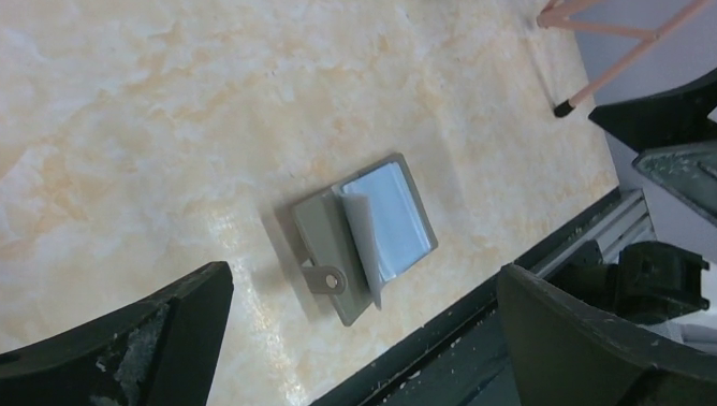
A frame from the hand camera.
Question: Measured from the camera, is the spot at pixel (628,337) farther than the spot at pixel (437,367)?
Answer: no

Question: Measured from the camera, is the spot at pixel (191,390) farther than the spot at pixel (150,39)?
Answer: no

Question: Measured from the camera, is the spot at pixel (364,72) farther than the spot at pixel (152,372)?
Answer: yes

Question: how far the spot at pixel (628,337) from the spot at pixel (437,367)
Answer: 0.392m

